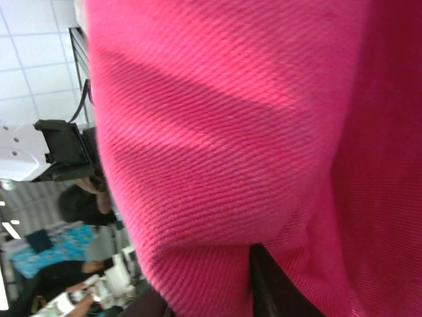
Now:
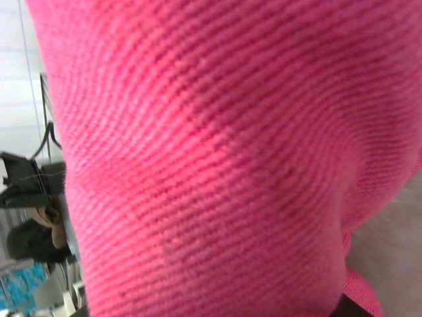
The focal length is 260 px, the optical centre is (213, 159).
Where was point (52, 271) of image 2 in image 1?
[100, 231]
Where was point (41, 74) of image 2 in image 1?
[71, 28]
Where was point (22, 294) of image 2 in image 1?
[75, 249]
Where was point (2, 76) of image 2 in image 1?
[31, 32]
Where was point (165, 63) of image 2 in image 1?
out of view
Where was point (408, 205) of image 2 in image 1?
out of view
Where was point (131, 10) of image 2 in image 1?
out of view
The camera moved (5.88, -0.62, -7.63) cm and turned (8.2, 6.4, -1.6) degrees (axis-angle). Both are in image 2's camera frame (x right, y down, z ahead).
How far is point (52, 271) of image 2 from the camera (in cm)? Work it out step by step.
Match in image 1: (100, 231)
Lens distortion: small
Corrected for the turn = (100, 231) rotated by (-8.2, -6.4, 1.6) degrees = (53, 275)
Shift in y = 275 − 271 = 4 px, too small to triangulate
Depth ≈ 300.3 cm
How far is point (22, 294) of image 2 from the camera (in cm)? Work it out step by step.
Match in image 1: (75, 249)
Lens distortion: small
Corrected for the turn = (75, 249) rotated by (-8.2, -6.4, 1.6) degrees = (21, 297)
Shift in y = 297 − 294 = 3 px, too small to triangulate
Depth ≈ 308.6 cm
